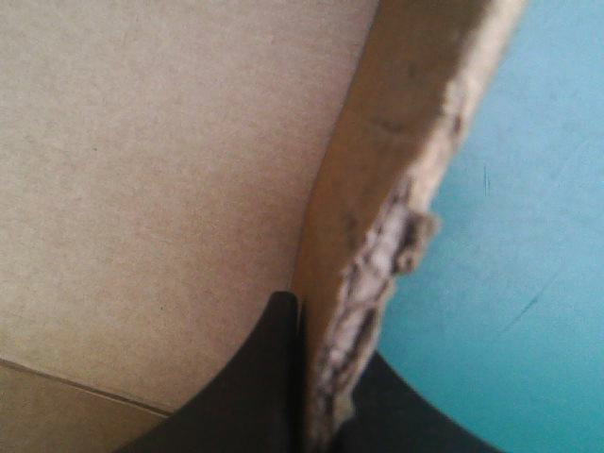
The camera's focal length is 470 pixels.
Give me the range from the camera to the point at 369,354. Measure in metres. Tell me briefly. Around 0.088 m.
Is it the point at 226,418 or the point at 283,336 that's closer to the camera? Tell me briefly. It looks like the point at 226,418 is nearer.
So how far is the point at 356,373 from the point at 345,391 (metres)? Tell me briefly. I get 0.006 m.
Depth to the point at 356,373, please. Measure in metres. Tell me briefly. Estimated at 0.082 m.
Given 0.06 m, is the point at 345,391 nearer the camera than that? no
